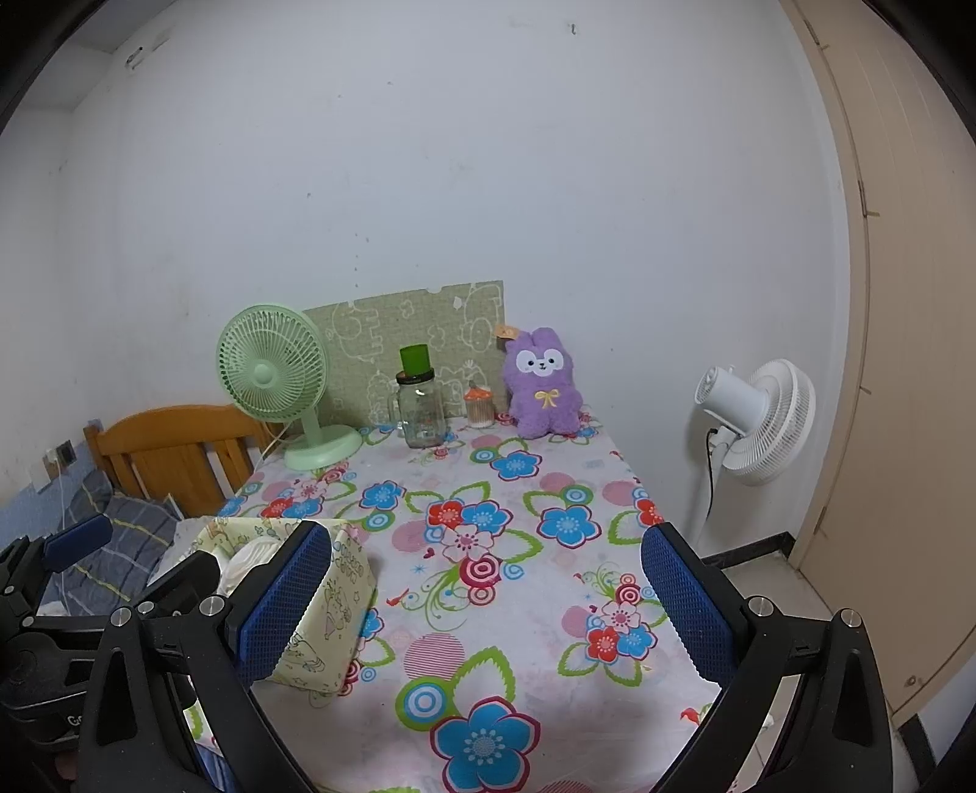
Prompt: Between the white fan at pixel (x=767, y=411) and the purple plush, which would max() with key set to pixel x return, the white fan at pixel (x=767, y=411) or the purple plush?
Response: the white fan

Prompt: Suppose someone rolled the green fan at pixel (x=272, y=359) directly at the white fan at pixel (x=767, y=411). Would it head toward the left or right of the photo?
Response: right

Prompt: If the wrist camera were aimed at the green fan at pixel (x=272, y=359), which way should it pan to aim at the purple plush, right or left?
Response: right

